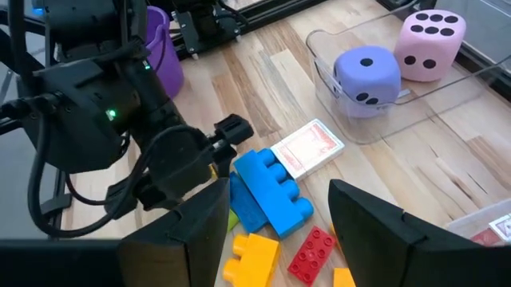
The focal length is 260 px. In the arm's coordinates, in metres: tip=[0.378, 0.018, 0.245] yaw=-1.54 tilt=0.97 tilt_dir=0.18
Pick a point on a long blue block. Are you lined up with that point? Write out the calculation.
Long blue block: at (288, 210)
Where the gripper would land if it went straight down: (308, 272)
Gap right in the picture ≈ -0.017 m
Gap up in the picture ≈ 0.072 m
Picture right, in the arm's axes = (cos(yaw), sin(yaw)) = (cos(-1.54), sin(-1.54)) = (0.031, -1.000)
Picture up, in the arm's axes = (-sin(yaw), cos(yaw)) = (1.000, 0.031)
Move = gap right × picture right + gap up × picture up = -0.017 × (0.031, -1.000) + 0.072 × (1.000, 0.031) = (0.071, 0.019) m
Goal = tip + move = (0.378, 0.018) + (0.071, 0.019) = (0.449, 0.037) m
Length of the move = √(0.071² + 0.019²) = 0.073 m
Lined up (within 0.02 m)? 0.073 ≥ 0.02, so no
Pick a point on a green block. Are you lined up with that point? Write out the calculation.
Green block: at (235, 218)
Where the gripper would land if it went straight down: (308, 272)
Gap right in the picture ≈ -0.092 m
Gap up in the picture ≈ 0.071 m
Picture right, in the arm's axes = (cos(yaw), sin(yaw)) = (cos(-1.54), sin(-1.54)) = (0.031, -1.000)
Picture up, in the arm's axes = (-sin(yaw), cos(yaw)) = (1.000, 0.031)
Move = gap right × picture right + gap up × picture up = -0.092 × (0.031, -1.000) + 0.071 × (1.000, 0.031) = (0.068, 0.094) m
Goal = tip + move = (0.378, 0.018) + (0.068, 0.094) = (0.446, 0.112) m
Length of the move = √(0.068² + 0.094²) = 0.116 m
Lined up (within 0.02 m)? 0.116 ≥ 0.02, so no
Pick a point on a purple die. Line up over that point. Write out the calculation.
Purple die: at (366, 67)
Where the gripper would land if it went straight down: (308, 272)
Gap right in the picture ≈ 0.111 m
Gap up in the picture ≈ 0.246 m
Picture right, in the arm's axes = (cos(yaw), sin(yaw)) = (cos(-1.54), sin(-1.54)) = (0.031, -1.000)
Picture up, in the arm's axes = (-sin(yaw), cos(yaw)) = (1.000, 0.031)
Move = gap right × picture right + gap up × picture up = 0.111 × (0.031, -1.000) + 0.246 × (1.000, 0.031) = (0.249, -0.103) m
Goal = tip + move = (0.378, 0.018) + (0.249, -0.103) = (0.627, -0.085) m
Length of the move = √(0.249² + (-0.103)²) = 0.269 m
Lined up to begin with (within 0.02 m)? 0.269 ≥ 0.02, so no
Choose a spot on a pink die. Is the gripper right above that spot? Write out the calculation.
Pink die: at (432, 35)
Where the gripper would land if it went straight down: (308, 272)
Gap right in the picture ≈ 0.212 m
Gap up in the picture ≈ 0.292 m
Picture right, in the arm's axes = (cos(yaw), sin(yaw)) = (cos(-1.54), sin(-1.54)) = (0.031, -1.000)
Picture up, in the arm's axes = (-sin(yaw), cos(yaw)) = (1.000, 0.031)
Move = gap right × picture right + gap up × picture up = 0.212 × (0.031, -1.000) + 0.292 × (1.000, 0.031) = (0.299, -0.203) m
Goal = tip + move = (0.378, 0.018) + (0.299, -0.203) = (0.677, -0.185) m
Length of the move = √(0.299² + (-0.203)²) = 0.361 m
Lined up (within 0.02 m)? 0.361 ≥ 0.02, so no
